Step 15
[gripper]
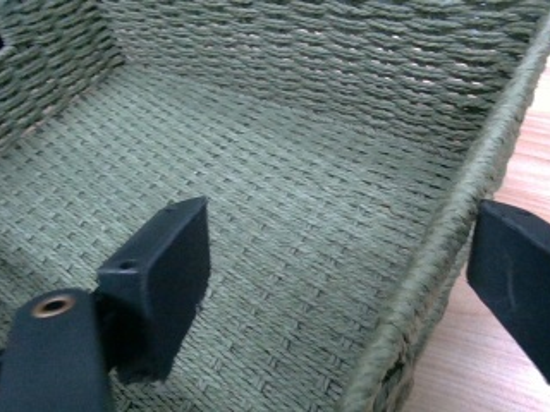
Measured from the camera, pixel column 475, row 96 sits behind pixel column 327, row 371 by 0.035 m.
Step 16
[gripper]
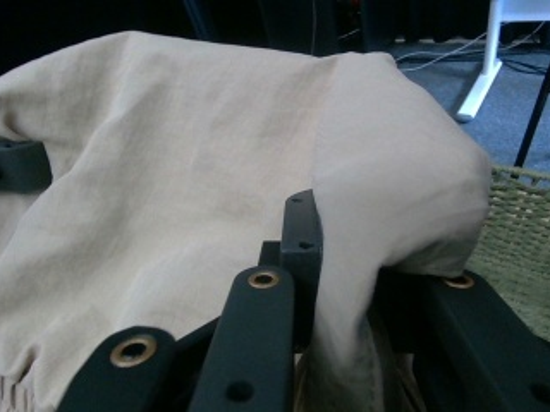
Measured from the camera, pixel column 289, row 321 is 0.061 m away.
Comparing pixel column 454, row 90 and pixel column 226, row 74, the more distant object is pixel column 454, row 90.
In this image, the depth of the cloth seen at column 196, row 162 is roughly 0.157 m.
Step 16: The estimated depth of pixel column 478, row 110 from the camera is 1.514 m.
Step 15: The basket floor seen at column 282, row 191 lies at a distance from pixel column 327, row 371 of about 0.119 m.
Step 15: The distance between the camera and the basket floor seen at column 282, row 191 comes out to 0.254 m.
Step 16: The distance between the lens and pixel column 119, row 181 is 0.165 m.
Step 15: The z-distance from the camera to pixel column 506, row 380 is 0.160 m.
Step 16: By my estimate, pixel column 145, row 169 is 0.164 m from the camera.
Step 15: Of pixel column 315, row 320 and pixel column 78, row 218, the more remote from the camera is pixel column 78, row 218.
